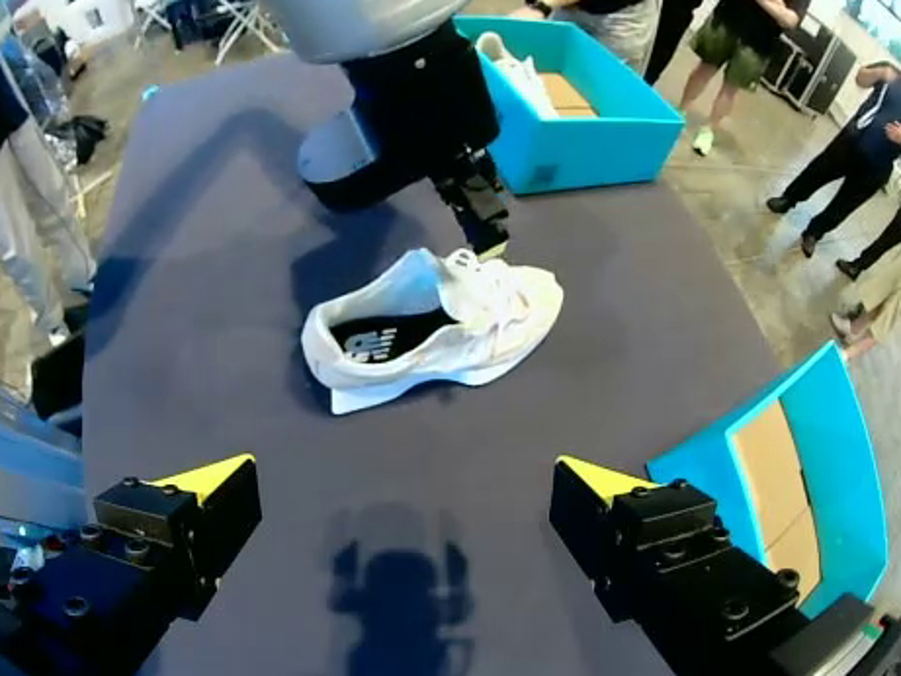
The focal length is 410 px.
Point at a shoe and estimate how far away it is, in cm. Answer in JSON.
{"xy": [462, 321], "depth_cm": 36.8}
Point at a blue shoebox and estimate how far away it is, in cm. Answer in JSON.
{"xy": [612, 147], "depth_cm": 52.3}
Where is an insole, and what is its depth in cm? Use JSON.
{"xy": [374, 340], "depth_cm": 41.2}
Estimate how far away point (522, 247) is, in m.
0.531
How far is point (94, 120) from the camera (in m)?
1.821
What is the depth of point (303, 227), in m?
0.535
